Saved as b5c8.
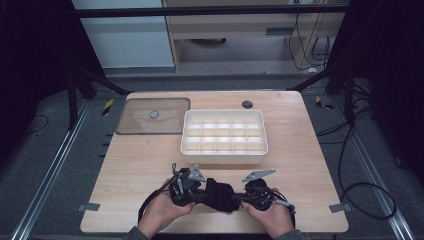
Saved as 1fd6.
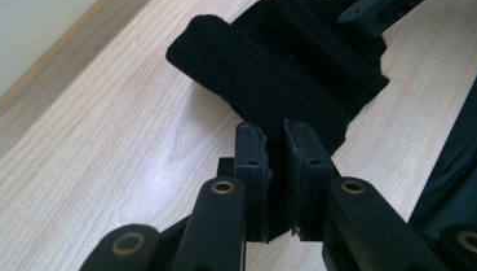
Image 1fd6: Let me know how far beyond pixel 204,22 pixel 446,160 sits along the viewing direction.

approximately 14.0 cm

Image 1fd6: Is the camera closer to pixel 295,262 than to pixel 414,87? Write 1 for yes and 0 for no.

1

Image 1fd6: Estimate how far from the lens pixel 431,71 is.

approximately 17.9 cm

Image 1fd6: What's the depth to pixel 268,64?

approximately 9.4 cm

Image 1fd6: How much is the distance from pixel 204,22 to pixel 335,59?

approximately 7.7 cm

